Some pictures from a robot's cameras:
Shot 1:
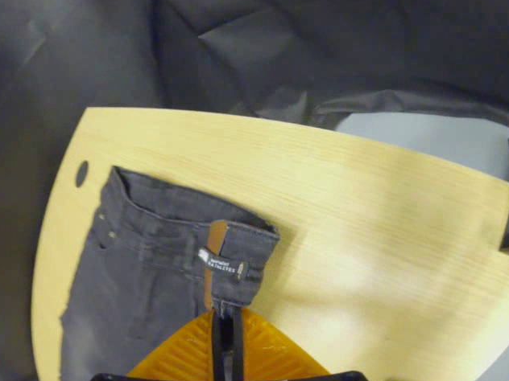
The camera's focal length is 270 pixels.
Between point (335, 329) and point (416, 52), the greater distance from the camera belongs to point (416, 52).
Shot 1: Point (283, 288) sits 0.191 metres from the camera.
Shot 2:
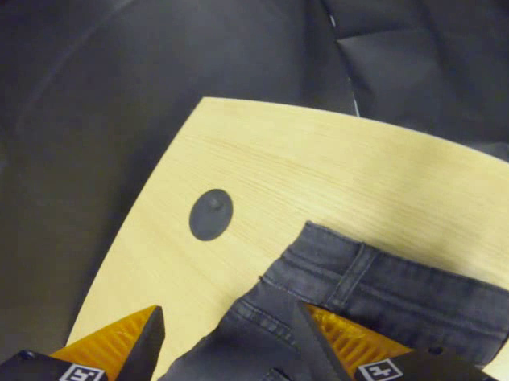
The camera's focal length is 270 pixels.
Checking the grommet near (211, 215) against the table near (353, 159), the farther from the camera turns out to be the grommet.
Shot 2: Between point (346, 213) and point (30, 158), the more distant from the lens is point (30, 158).
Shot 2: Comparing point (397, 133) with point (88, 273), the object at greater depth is point (88, 273).
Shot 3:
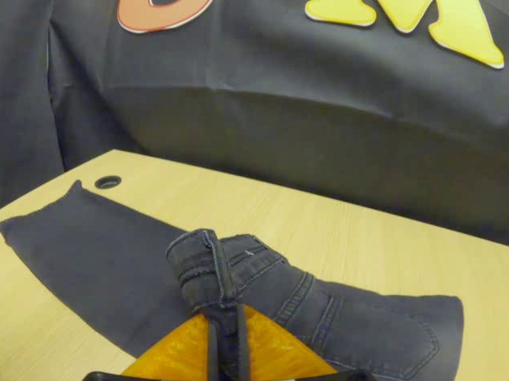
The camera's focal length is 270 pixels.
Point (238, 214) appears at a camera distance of 0.388 metres.
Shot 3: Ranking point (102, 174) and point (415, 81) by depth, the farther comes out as point (102, 174).
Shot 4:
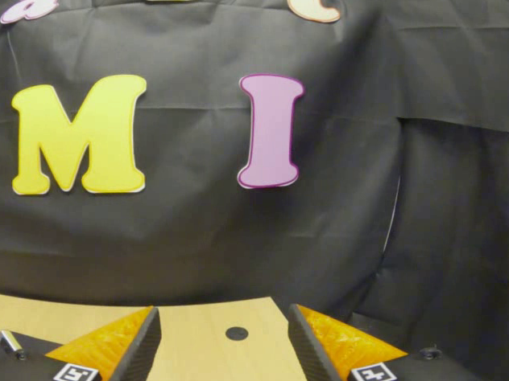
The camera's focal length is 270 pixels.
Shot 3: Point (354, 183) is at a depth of 0.453 metres.
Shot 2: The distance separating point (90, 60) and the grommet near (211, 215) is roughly 0.282 metres.
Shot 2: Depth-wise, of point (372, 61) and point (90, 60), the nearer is point (90, 60).
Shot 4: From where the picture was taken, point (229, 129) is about 0.581 metres away.
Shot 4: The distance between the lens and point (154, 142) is 0.546 metres.
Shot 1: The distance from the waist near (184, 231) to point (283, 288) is 0.109 metres.
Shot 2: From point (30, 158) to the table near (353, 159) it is 0.355 metres.
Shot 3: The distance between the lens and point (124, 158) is 0.528 metres.
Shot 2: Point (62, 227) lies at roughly 0.289 metres from the camera.
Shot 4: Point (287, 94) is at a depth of 0.588 metres.
